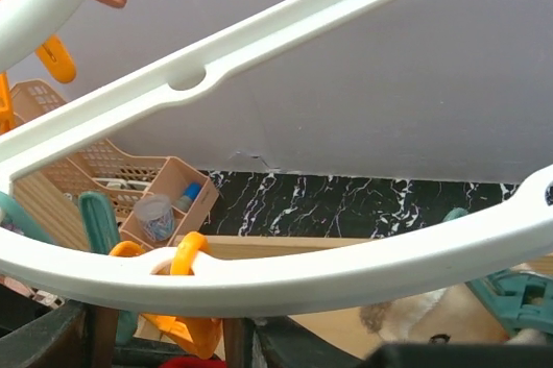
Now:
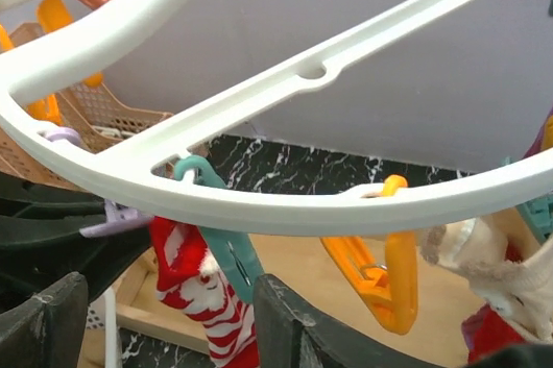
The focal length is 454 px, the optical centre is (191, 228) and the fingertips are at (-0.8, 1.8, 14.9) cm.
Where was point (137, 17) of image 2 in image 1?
[11, 21]
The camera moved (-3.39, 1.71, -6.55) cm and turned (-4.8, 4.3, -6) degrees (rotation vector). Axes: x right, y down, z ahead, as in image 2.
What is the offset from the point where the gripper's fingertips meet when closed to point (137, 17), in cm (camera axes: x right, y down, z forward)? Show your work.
Match in image 1: (11, 21)
Lens distortion: small
With the camera's turn undone = (11, 21) rotated by (4.8, -4.3, 6) degrees = (-12, -56)
Shift in x = -12 − 137 = -149 px
Pixels from centre = -12 − 191 = -203 px
Depth = (focal length × move right − pixels from centre × move ahead) / shift = (454 × (-3.39) − (-203) × (-6.55)) / (-149) = (-1539.06 − 1329.65) / (-149) = -2868.71 / (-149) = 19.3 cm
Right of the camera = (x − centre x) × depth / focal length = (137 − 191) × 19.3 / 454 = -2.3 cm
Down from the camera = (y − centre y) × depth / focal length = (17 − 228) × 19.3 / 454 = -9.0 cm
Offset = (right, down, depth) − fingertips = (-2.3, -9.0, 19.3) − (-0.8, 1.8, 14.9) = (-1.5, -10.8, 4.4) cm
Between the fingers? no
